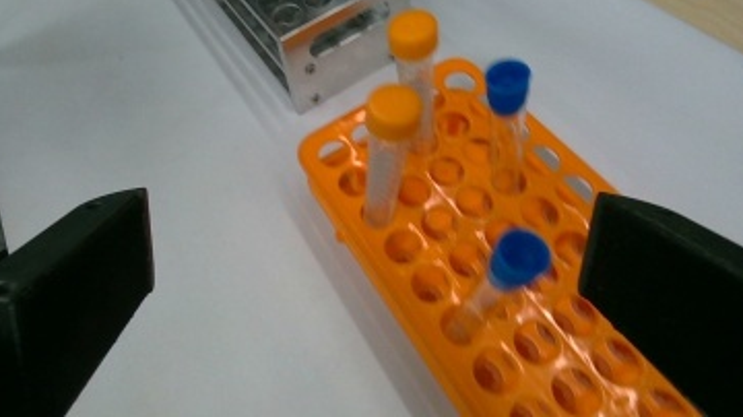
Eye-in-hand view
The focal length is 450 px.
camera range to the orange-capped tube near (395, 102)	16.6 cm
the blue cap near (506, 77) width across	1.4 cm
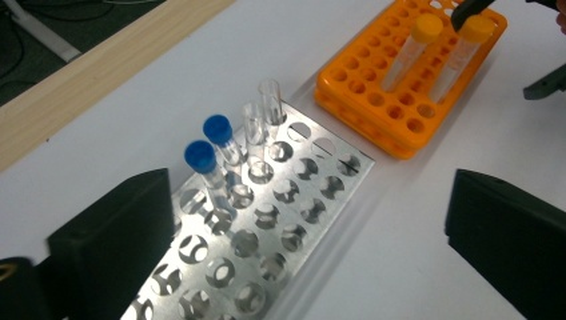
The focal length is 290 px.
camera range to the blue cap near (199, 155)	15.9 cm
